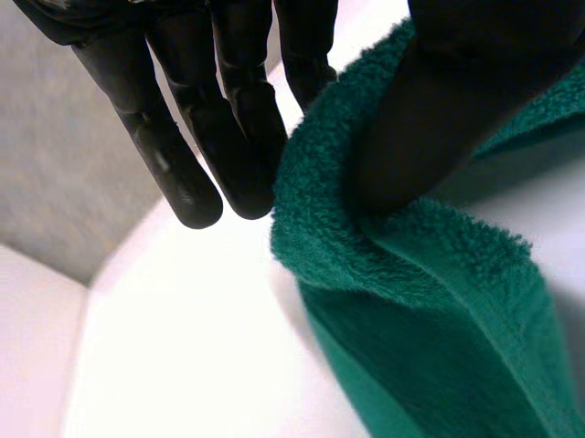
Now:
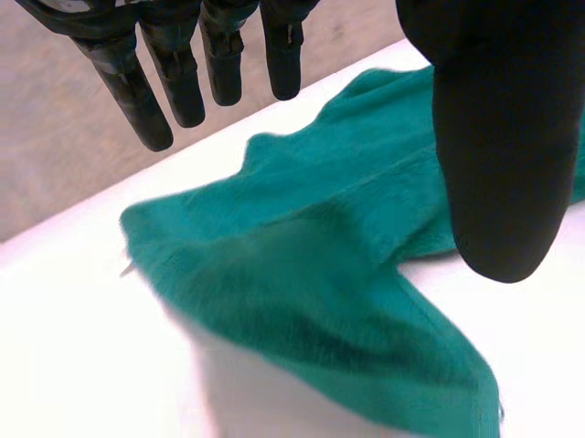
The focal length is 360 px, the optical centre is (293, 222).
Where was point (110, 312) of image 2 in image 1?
[235, 305]
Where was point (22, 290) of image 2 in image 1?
[137, 307]
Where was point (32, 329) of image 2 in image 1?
[164, 343]
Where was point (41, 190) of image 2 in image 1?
[113, 207]
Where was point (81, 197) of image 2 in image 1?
[151, 202]
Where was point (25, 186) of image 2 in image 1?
[98, 209]
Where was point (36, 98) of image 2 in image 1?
[75, 117]
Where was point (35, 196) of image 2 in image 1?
[110, 216]
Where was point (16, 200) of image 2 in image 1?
[96, 224]
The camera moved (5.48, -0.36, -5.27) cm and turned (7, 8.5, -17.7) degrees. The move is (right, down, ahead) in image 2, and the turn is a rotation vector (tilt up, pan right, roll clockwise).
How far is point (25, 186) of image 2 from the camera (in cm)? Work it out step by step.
Same point in image 1: (98, 209)
Lens distortion: small
Without the rotation = (98, 209) rotated by (-7, -8.5, 17.7) degrees = (33, 181)
Shift in x = 33 - 25 = 8 px, too small to triangulate
Depth by eye ≈ 60.8 cm
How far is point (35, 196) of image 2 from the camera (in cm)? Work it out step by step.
Same point in image 1: (110, 216)
Lens distortion: small
Without the rotation = (110, 216) rotated by (-7, -8.5, 17.7) degrees = (43, 192)
Shift in x = 43 - 35 = 8 px, too small to triangulate
Depth by eye ≈ 62.0 cm
